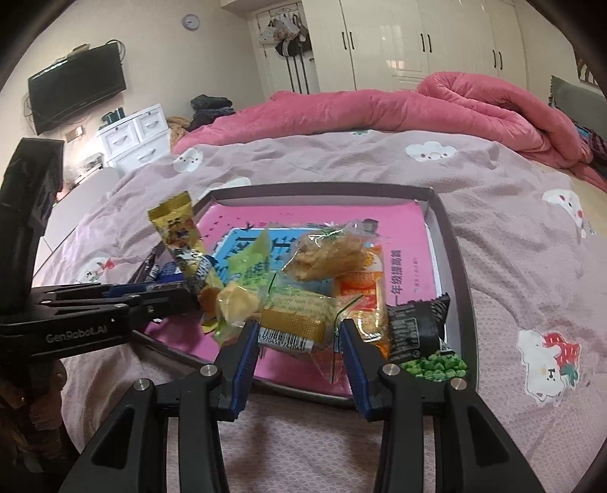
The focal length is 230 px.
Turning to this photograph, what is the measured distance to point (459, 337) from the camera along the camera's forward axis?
12.3cm

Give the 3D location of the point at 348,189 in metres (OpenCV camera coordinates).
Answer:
(0.056, -0.090, 0.263)

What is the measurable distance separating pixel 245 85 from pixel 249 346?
329.4cm

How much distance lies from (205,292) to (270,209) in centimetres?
16.4

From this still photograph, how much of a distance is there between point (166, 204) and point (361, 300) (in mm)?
165

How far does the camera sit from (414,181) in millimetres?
265

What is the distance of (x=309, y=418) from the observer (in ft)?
0.396

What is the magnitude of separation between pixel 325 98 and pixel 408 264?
65.4 centimetres

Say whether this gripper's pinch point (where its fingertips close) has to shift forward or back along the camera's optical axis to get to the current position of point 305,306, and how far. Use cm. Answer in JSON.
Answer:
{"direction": "back", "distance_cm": 1.8}

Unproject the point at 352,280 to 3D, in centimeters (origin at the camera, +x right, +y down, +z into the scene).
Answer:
(3.5, 1.0, 15.5)

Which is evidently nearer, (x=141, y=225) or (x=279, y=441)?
(x=279, y=441)

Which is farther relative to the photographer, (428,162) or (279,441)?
(428,162)

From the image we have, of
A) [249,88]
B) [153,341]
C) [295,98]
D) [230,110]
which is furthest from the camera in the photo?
[249,88]

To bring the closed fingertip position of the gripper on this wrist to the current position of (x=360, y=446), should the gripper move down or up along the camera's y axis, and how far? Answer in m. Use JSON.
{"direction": "down", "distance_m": 0.068}

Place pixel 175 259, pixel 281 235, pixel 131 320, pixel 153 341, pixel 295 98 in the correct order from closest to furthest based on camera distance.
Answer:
pixel 131 320 → pixel 153 341 → pixel 175 259 → pixel 281 235 → pixel 295 98

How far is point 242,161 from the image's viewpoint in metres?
0.418

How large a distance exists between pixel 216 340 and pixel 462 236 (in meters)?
0.245

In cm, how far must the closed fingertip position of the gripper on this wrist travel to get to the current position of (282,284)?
3.5

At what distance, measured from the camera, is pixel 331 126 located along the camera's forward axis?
1.887ft

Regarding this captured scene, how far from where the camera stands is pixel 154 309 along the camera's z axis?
125mm

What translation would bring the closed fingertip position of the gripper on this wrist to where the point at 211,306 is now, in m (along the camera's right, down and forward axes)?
(-0.068, -0.005, 0.035)

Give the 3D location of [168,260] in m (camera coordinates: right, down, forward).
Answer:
(-0.158, -0.005, 0.247)

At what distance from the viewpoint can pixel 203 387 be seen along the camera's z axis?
2.56 inches

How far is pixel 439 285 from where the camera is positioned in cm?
17.0

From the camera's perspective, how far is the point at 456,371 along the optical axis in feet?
0.334

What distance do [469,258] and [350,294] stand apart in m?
0.132
